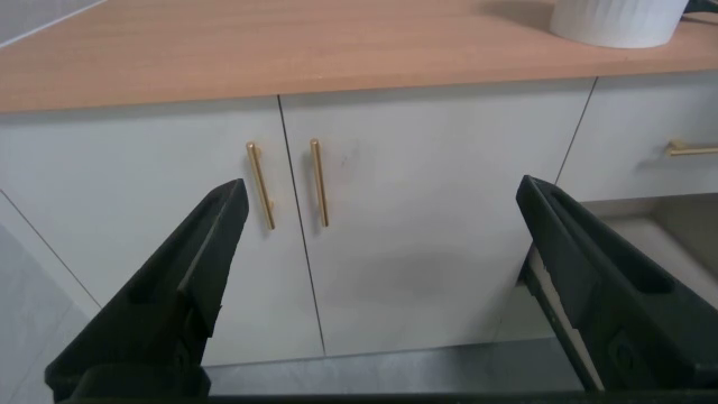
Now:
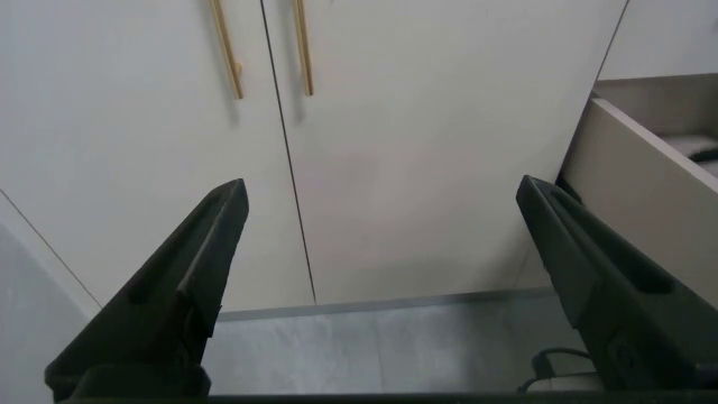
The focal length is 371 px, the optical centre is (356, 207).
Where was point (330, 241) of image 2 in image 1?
[338, 311]
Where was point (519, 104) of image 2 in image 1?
[490, 219]
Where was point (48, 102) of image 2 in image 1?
[126, 228]
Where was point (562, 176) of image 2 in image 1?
[530, 260]
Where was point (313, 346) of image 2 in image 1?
[322, 387]
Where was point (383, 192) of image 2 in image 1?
[382, 278]
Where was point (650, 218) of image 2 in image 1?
hidden
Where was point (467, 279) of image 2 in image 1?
[453, 335]
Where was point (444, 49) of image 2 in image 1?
[429, 188]
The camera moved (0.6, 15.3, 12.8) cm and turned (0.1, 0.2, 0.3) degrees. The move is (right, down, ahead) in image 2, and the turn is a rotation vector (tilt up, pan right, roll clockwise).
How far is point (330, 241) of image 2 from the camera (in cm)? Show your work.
Same point in image 1: (338, 311)
Lens distortion: small
Corrected for the turn = (338, 311) rotated by (-0.1, -0.2, -0.3) degrees = (337, 312)
Parallax in y = 312 − 241 = 71 px
Pixels from centre = 312 − 207 = 105 px
Depth = (focal length × move down − pixels from centre × move ahead) / parallax = (371 × 15.3 − 105 × 12.8) / 71 = (5676.3 − 1344) / 71 = 4332.3 / 71 = 61.0 cm
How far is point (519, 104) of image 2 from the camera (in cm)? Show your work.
Same point in image 1: (490, 219)
Lens distortion: small
Corrected for the turn = (490, 219) rotated by (-0.1, -0.2, -0.3) degrees = (489, 219)
Parallax in y = 219 − 104 = 115 px
Pixels from centre = 219 − 207 = 12 px
Depth = (focal length × move down − pixels from centre × move ahead) / parallax = (371 × 15.3 − 12 × 12.8) / 115 = (5676.3 − 153.6) / 115 = 5522.7 / 115 = 48.0 cm
